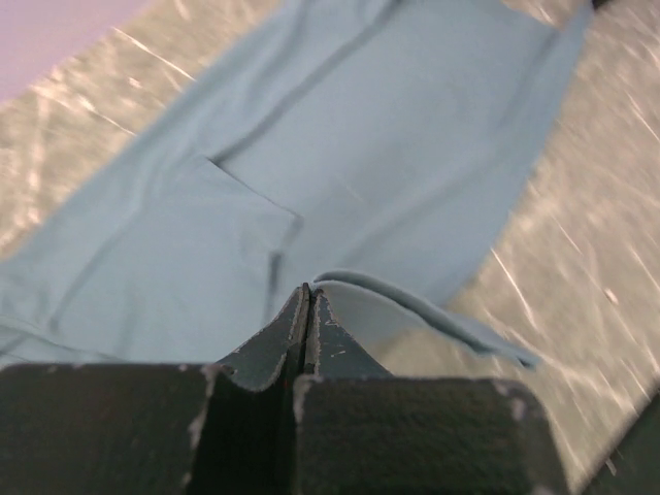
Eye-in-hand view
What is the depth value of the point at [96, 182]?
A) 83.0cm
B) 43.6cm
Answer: B
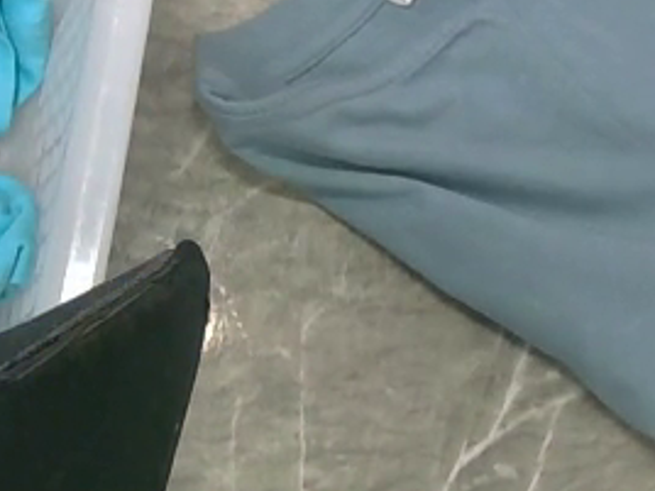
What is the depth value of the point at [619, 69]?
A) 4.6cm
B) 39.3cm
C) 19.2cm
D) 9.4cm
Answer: B
